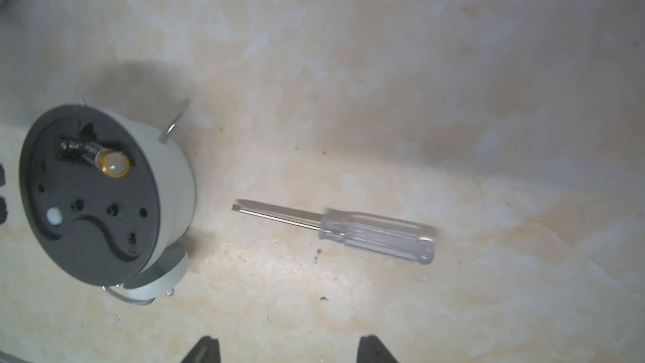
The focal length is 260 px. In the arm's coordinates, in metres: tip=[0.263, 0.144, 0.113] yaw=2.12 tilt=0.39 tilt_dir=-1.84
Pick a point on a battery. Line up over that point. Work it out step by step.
Battery: at (102, 153)
Spot straight below the gripper: (326, 238)
Gap right in the picture ≈ -0.130 m
Gap up in the picture ≈ 0.057 m
Picture right, in the arm's axes = (cos(yaw), sin(yaw)) = (cos(2.12), sin(2.12)) = (-0.522, 0.853)
Picture up, in the arm's axes = (-sin(yaw), cos(yaw)) = (-0.853, -0.522)
Move = gap right * picture right + gap up * picture up = -0.130 * (-0.522, 0.853) + 0.057 * (-0.853, -0.522) = (0.019, -0.141) m
New position = tip + move = (0.263, 0.144) + (0.019, -0.141) = (0.282, 0.003) m
Distance to move = sqrt(0.019^2 + (-0.141)^2) = 0.142 m
Lined up already (within 0.02 m)? 0.142 >= 0.02, so no
